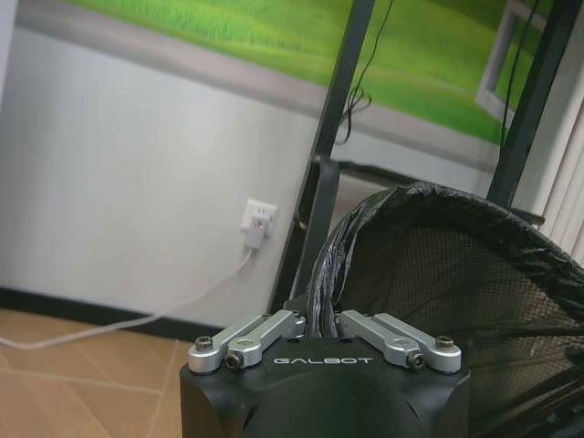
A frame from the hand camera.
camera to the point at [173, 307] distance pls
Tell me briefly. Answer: It's roughly 99.3 centimeters from the lens.
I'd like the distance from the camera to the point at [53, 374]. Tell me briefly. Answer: The camera is 74.3 centimeters from the point at [53, 374].
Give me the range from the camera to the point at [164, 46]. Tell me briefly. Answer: Approximately 87.8 centimeters.
